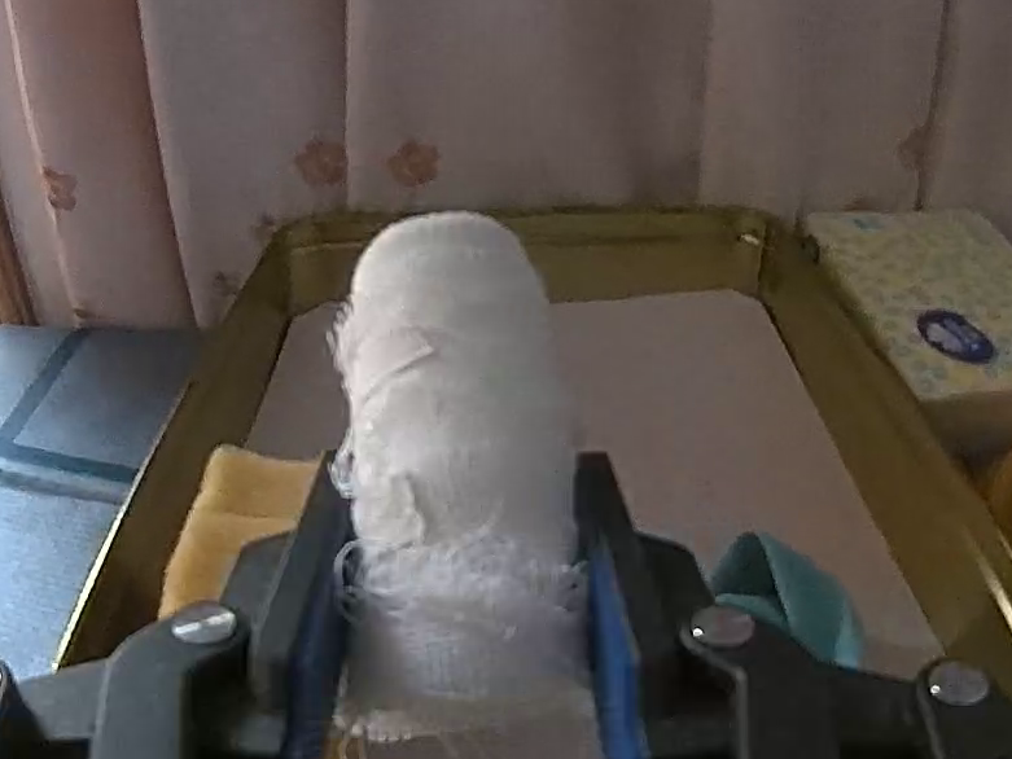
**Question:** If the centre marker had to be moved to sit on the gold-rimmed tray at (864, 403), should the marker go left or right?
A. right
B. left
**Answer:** A. right

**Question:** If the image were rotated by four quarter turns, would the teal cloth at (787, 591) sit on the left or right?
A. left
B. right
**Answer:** B. right

